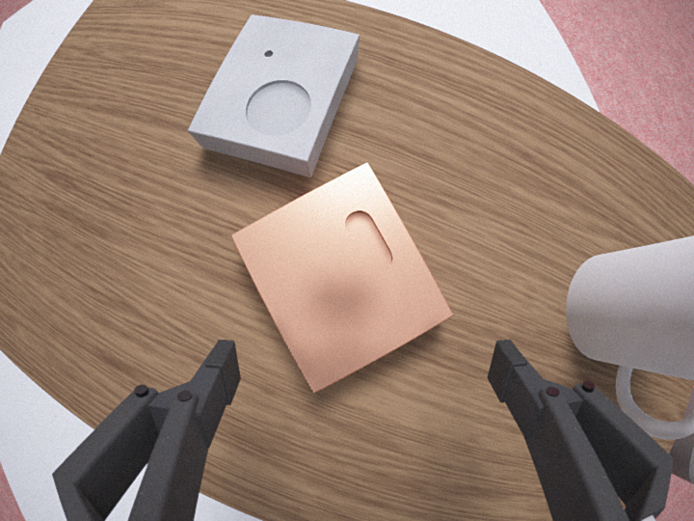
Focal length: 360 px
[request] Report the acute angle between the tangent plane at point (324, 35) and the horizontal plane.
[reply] 0°
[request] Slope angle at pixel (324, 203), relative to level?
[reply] 0°
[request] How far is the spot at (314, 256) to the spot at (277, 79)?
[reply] 0.105 meters
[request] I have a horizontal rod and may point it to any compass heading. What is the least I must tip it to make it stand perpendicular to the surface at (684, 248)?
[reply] 0°
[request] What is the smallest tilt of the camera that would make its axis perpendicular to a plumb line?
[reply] 84°
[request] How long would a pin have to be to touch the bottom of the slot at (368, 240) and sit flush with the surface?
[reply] 0.005 meters
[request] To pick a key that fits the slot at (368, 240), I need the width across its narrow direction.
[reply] 0.015 meters
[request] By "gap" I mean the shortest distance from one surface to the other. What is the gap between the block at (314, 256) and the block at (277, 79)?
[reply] 0.015 meters
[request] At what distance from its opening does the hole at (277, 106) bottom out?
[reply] 0.003 meters
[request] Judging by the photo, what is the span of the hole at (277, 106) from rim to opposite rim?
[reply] 0.037 meters
